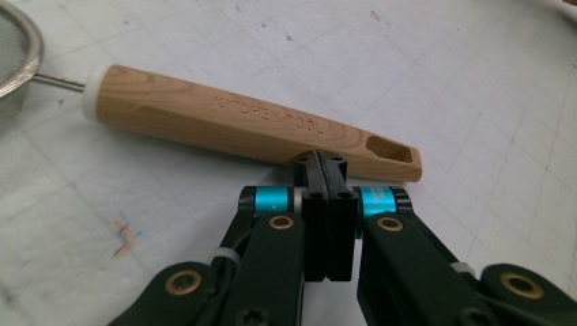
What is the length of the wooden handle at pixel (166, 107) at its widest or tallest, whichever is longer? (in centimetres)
~11.0 cm.
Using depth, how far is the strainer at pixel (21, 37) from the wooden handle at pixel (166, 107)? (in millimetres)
~64 mm.
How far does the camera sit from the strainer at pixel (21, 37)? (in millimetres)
~104 mm.
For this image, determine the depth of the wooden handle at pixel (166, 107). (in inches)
~3.6 in.
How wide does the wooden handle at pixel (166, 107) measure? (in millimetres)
~20 mm.
